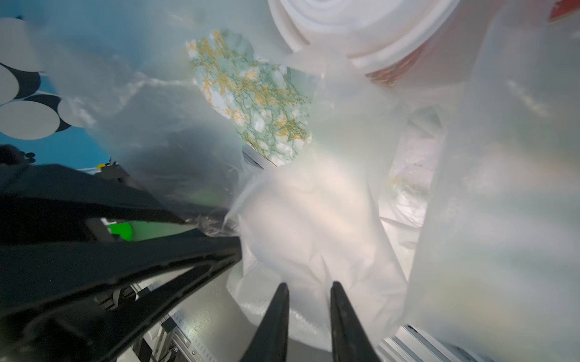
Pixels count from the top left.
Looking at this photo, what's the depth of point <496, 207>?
193 mm

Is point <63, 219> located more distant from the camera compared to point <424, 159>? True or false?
False

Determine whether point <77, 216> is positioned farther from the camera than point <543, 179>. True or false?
False

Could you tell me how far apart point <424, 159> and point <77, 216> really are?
263 mm

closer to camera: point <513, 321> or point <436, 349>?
Point <513, 321>

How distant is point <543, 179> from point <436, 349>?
227 mm

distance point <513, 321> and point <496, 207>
121 mm

